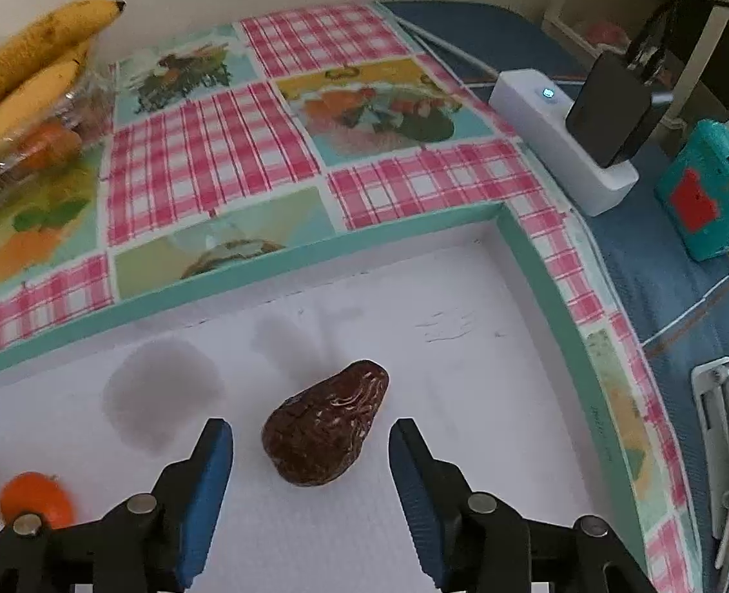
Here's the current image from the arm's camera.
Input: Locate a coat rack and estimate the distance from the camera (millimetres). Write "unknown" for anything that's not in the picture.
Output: unknown
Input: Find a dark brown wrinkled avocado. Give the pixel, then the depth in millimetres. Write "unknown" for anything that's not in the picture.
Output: (324, 424), 128 millimeters
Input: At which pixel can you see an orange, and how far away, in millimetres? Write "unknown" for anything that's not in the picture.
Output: (37, 501), 105 millimeters
